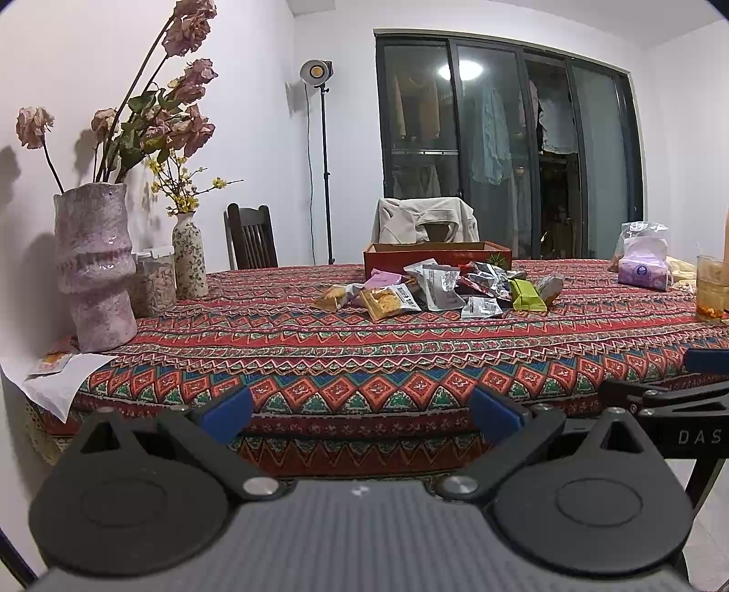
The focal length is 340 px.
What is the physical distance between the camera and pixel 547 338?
0.38 m

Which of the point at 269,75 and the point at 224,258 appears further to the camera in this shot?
the point at 269,75

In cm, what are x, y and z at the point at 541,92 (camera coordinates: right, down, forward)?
(170.0, -201.7, 245.5)

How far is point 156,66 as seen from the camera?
23.33 inches

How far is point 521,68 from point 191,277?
2775mm

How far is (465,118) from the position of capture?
2207 millimetres

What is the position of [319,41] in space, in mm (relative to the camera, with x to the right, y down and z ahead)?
(-320, -1924, 1930)

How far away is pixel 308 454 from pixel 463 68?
2.79 m

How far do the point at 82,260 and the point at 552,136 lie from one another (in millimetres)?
3626

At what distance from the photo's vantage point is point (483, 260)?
0.71m

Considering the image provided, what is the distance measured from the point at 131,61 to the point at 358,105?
1821 millimetres

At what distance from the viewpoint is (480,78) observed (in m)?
2.12

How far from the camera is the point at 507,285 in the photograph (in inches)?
21.57

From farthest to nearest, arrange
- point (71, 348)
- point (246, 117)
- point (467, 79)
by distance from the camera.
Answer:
1. point (467, 79)
2. point (246, 117)
3. point (71, 348)

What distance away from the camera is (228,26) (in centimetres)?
95.0

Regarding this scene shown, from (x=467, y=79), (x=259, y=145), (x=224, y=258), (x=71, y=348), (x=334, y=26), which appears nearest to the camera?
(x=71, y=348)

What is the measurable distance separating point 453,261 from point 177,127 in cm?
58.5

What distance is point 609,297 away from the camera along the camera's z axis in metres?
0.55

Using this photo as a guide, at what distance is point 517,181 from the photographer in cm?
234.7

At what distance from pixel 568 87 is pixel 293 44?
222.9 centimetres

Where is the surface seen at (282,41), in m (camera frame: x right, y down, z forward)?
(-0.512, -1.670, 1.642)

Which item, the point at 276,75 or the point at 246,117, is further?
the point at 276,75
